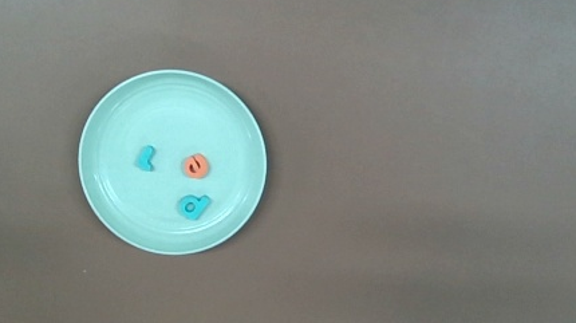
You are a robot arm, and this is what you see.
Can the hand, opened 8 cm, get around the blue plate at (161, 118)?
No

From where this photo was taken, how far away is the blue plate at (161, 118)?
The camera is 0.558 m from the blue plate at (161, 118).

